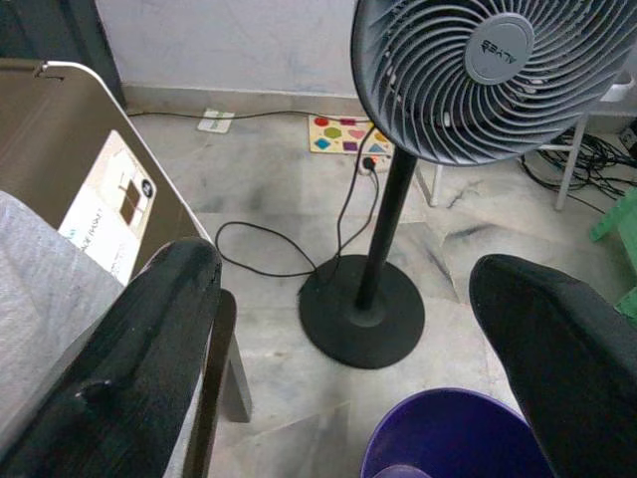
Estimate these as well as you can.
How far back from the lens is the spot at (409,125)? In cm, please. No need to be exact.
Roughly 42 centimeters.
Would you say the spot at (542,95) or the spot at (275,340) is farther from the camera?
The spot at (275,340).
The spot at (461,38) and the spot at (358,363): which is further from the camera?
The spot at (358,363).
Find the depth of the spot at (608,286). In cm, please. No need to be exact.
Roughly 105 centimeters.
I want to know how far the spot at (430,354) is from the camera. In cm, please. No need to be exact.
Roughly 89 centimeters.
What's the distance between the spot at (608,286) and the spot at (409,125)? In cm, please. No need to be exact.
Roughly 94 centimeters.
